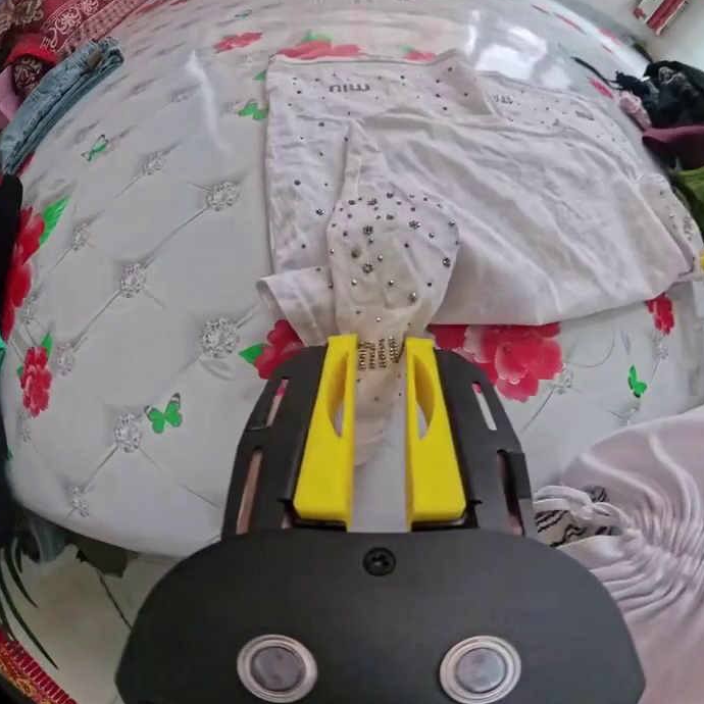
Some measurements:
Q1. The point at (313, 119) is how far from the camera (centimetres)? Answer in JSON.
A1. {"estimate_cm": 26}

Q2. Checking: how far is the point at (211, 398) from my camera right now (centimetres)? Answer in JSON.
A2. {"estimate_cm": 22}

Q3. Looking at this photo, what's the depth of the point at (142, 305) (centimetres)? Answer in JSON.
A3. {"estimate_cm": 23}

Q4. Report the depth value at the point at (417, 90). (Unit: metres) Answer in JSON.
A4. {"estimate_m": 0.28}

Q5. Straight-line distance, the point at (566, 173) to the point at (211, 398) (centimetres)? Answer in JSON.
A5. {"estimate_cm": 47}

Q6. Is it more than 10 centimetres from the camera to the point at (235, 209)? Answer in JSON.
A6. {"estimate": true}

